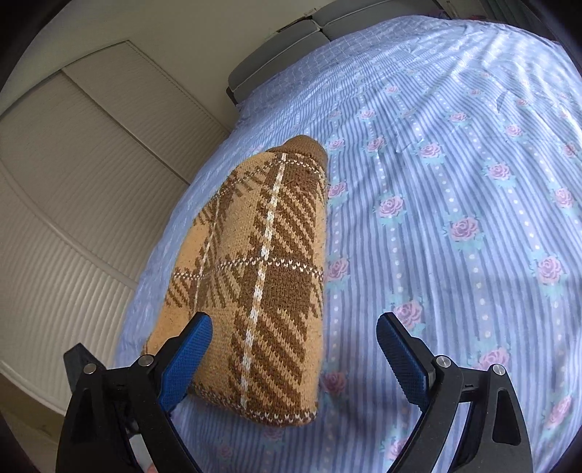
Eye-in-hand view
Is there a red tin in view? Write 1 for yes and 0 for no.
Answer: 0
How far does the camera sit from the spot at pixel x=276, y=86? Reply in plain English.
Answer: About 106.4 centimeters.
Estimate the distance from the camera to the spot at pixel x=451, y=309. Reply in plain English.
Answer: Its depth is about 10.4 centimeters.
